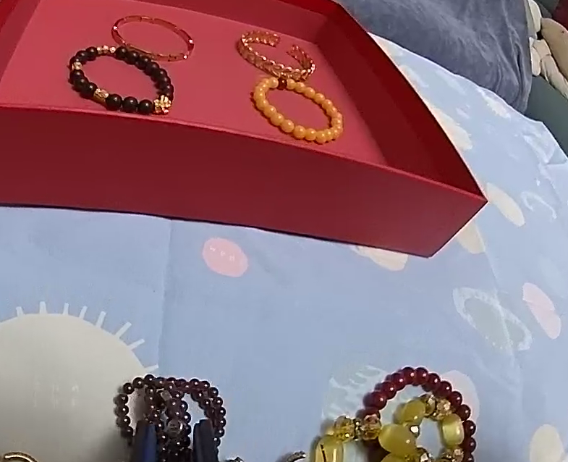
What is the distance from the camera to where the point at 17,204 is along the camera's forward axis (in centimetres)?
14.9

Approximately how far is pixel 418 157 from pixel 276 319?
14.7 centimetres

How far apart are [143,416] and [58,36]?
9.33 inches

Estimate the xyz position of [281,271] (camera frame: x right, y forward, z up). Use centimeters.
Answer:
(-0.1, 18.6, -1.7)

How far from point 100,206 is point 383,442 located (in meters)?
0.137

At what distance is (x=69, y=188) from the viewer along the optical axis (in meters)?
0.150

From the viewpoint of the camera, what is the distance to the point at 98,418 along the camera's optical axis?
11.6cm

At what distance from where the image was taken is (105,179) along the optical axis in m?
0.152

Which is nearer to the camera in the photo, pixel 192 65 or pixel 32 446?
pixel 32 446

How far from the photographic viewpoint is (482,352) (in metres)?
0.217

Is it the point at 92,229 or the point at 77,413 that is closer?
the point at 77,413

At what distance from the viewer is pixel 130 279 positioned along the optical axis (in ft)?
0.498

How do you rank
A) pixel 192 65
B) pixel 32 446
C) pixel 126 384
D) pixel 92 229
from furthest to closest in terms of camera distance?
pixel 192 65 > pixel 92 229 > pixel 126 384 > pixel 32 446

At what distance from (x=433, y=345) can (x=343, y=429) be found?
0.078m

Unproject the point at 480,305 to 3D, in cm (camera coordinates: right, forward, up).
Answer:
(11.6, 24.1, -3.7)

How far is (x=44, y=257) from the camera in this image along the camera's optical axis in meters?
0.142

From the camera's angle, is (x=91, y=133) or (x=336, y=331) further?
(x=336, y=331)

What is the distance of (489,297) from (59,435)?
0.241 meters

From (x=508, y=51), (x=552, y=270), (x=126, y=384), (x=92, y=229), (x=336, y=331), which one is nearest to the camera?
(x=126, y=384)

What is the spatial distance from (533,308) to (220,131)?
0.247 metres

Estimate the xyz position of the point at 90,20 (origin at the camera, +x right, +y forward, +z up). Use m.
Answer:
(-0.121, 0.264, 0.152)

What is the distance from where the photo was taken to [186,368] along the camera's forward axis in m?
0.140

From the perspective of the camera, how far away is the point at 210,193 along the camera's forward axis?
0.171m
